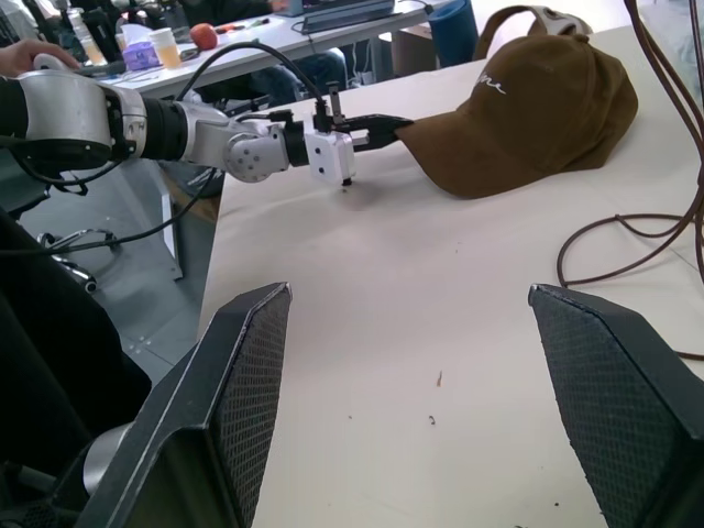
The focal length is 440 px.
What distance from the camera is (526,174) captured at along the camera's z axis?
1.478ft

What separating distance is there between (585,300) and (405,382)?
229mm

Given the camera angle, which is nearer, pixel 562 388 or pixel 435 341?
pixel 562 388

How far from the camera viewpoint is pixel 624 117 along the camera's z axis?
1.460 ft

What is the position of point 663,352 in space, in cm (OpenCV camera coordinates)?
(4.9, 1.4, 6.6)

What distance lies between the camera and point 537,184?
1.471 ft

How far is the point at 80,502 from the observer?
33.8 centimetres

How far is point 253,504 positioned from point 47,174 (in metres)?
0.39

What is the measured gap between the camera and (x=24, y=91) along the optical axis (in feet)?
1.06

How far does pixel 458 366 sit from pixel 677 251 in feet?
0.65

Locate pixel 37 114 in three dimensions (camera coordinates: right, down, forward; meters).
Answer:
(-0.233, -0.113, 0.327)

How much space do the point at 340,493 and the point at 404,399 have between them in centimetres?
7.1

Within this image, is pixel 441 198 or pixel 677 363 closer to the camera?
pixel 677 363

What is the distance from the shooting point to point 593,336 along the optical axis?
75 mm

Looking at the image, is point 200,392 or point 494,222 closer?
point 200,392

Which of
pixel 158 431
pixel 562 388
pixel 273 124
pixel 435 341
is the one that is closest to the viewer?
pixel 158 431

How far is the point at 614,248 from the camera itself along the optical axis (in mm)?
352

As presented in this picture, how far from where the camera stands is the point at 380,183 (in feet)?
1.67

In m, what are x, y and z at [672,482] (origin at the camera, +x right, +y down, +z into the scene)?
(0.045, 0.030, 0.059)

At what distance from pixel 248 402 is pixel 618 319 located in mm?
63

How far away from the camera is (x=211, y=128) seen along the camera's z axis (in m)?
0.43

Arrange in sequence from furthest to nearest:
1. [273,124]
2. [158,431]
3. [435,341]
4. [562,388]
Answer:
[273,124], [435,341], [562,388], [158,431]

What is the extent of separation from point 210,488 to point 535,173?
1.515ft
